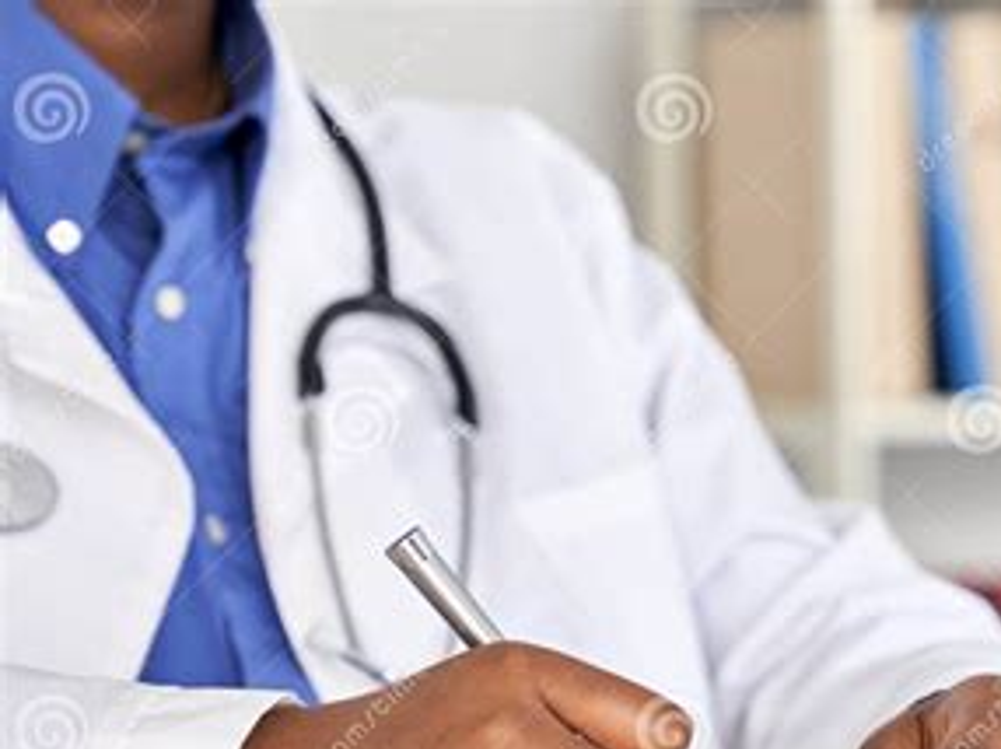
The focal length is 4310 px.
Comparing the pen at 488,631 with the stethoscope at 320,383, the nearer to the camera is the pen.
